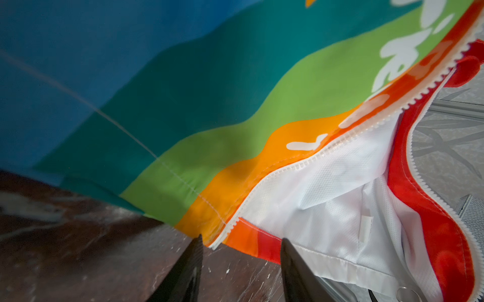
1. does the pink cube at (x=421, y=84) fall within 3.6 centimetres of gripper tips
No pink cube visible.
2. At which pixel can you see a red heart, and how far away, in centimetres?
Red heart not visible.
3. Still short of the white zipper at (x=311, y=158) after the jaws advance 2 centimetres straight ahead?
Yes.
